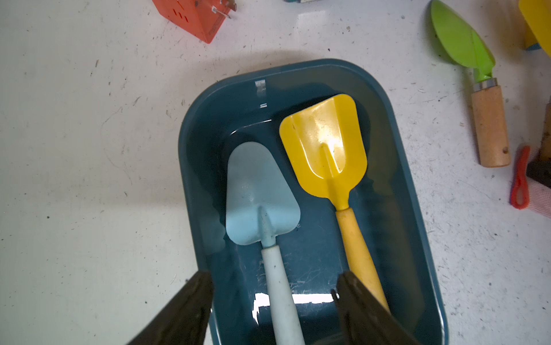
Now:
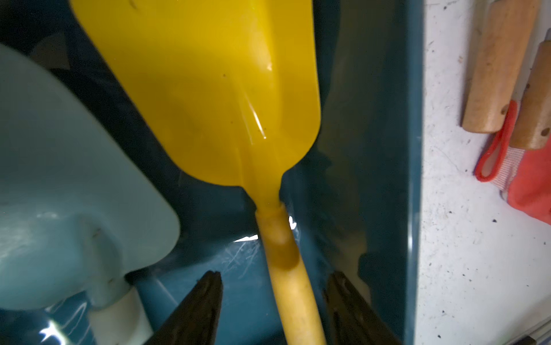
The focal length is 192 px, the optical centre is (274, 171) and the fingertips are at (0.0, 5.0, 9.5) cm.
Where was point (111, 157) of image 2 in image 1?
[278, 180]
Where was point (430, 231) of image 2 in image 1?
[478, 249]
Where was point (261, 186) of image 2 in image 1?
[338, 196]
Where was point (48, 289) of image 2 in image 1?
[248, 237]
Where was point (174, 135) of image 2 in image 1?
[301, 171]
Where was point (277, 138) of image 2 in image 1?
[345, 172]
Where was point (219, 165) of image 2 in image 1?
[318, 186]
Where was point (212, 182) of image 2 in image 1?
[315, 194]
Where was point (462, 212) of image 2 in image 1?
[511, 237]
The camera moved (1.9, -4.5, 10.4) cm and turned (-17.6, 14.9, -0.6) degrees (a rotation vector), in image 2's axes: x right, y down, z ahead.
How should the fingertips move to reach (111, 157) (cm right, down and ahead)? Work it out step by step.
In image 1: (278, 180)
Lens distortion: small
Without the rotation = (278, 180) rotated by (17.6, -14.9, 0.6) degrees = (226, 119)
Disparity in x = 226 - 111 = 115 px
Pixels from centre = 226 - 274 = -48 px
Depth = (focal length * move right - pixels from centre * move ahead) / disparity = (192 * 1.9 - (-48) * 10.4) / 115 = (364.8 - (-499.2)) / 115 = 864 / 115 = 7.5 cm
Right of the camera = (x - centre x) * depth / focal length = (111 - 274) * 7.5 / 192 = -6.4 cm
Down from the camera = (y - centre y) * depth / focal length = (157 - 171) * 7.5 / 192 = -0.5 cm
Offset = (right, down, depth) - fingertips = (-6.4, -0.5, 7.5) - (0.0, 5.0, 9.5) = (-6.4, -5.5, -2.0) cm
Would closing now pinch that exact spot? no
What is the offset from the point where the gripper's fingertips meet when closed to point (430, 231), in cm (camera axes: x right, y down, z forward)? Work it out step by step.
In image 1: (478, 249)
Lens distortion: small
Without the rotation = (478, 249) rotated by (17.6, -14.9, 0.6) degrees = (385, 179)
Disparity in y = 179 - 231 = -52 px
Pixels from centre = 179 - 171 = 8 px
Depth = (focal length * move down - pixels from centre * move ahead) / disparity = (192 * (-4.5) - 8 * 10.4) / (-52) = (-864 - 83.2) / (-52) = -947.2 / (-52) = 18.2 cm
Right of the camera ~ 14.8 cm
Down from the camera ~ 5.3 cm
Offset = (right, down, depth) - fingertips = (14.8, 5.3, 18.2) - (0.0, 5.0, 9.5) = (14.8, 0.3, 8.7) cm
Would closing now pinch that exact spot? no
